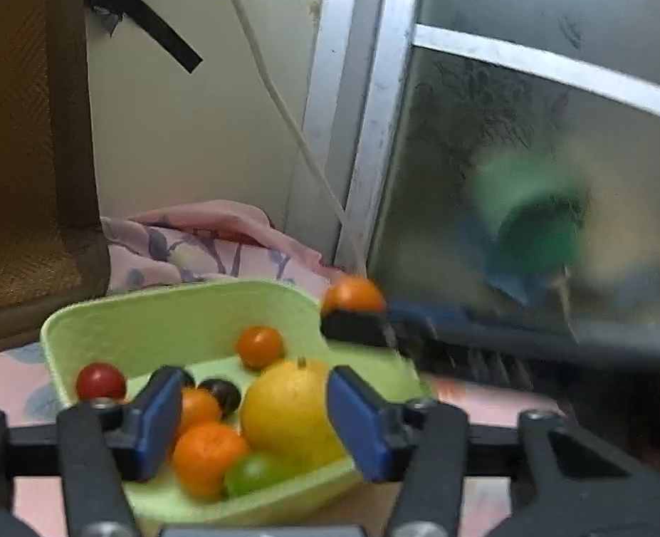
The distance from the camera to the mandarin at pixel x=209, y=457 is 9.2 inches.
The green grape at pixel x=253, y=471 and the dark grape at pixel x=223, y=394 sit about 2.9 inches from each other.
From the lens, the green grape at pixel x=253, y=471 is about 8.9 inches away.
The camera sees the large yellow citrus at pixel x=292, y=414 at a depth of 9.7 inches.
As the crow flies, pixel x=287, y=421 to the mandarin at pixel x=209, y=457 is 1.6 inches.
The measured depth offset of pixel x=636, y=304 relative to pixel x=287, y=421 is 7.9 inches.
